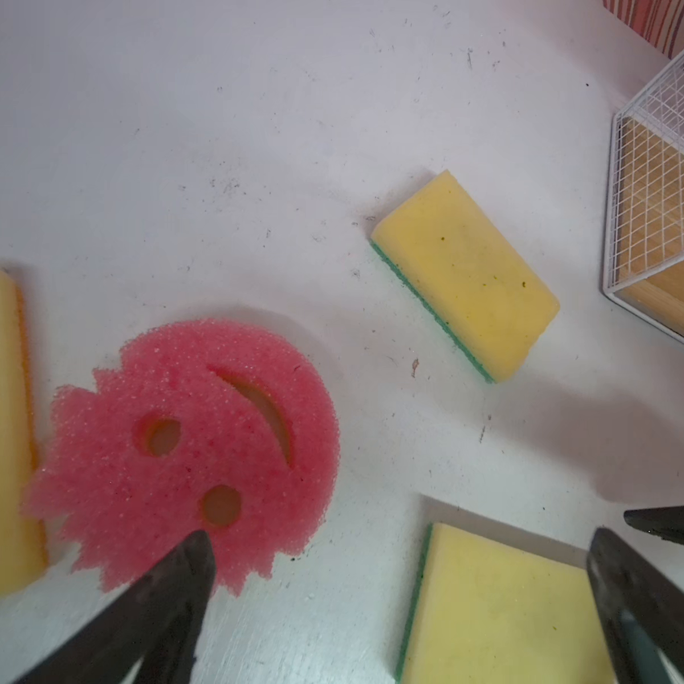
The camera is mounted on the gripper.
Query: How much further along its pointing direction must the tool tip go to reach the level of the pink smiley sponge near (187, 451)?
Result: 4.7 cm
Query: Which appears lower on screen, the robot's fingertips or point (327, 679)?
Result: point (327, 679)
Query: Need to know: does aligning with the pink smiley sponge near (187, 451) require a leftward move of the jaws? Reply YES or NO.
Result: YES
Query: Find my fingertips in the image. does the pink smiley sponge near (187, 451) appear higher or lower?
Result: higher
